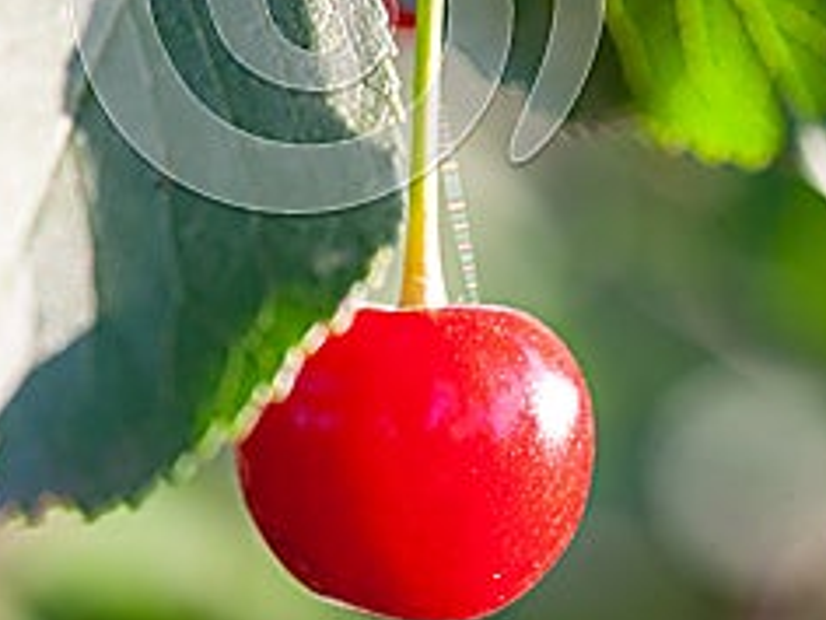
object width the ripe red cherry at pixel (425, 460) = 20 millimetres
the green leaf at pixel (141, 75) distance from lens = 214 millimetres
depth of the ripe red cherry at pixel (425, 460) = 237 millimetres
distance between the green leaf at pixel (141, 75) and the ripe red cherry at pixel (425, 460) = 36 millimetres
